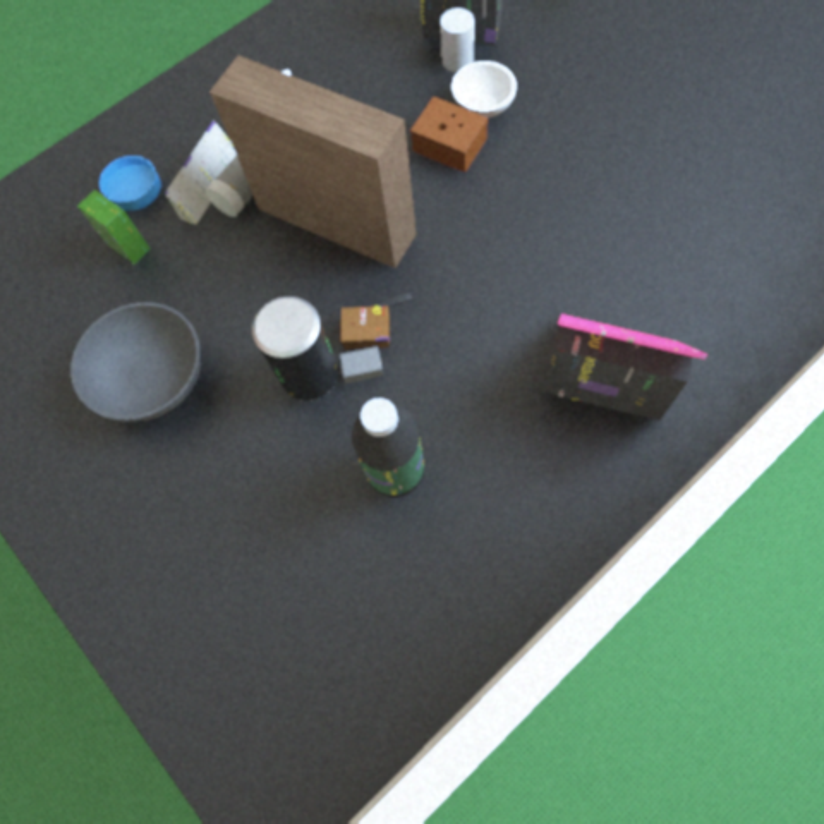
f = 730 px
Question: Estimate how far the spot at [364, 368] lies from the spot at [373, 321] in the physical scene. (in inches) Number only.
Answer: 2.2

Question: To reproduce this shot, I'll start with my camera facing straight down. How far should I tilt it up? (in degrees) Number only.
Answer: 21

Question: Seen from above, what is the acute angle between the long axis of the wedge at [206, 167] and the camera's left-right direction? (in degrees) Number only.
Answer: 66

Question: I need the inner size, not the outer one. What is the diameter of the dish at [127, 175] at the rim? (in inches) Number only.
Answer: 2.6

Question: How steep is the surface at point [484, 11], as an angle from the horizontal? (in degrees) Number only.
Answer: 90

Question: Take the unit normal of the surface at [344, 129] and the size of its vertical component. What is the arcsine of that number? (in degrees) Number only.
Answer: 90

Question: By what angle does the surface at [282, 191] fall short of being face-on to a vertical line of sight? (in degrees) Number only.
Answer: 90

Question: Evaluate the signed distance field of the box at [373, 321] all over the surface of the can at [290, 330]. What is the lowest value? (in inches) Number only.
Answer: 0.6

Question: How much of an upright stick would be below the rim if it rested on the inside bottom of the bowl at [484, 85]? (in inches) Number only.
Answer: 1.2

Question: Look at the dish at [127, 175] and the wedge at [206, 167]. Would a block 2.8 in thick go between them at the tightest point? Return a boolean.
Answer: false

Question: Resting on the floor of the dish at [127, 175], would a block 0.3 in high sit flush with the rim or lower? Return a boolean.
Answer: true

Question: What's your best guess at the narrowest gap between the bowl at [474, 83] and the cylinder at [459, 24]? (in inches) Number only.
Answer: 1.0

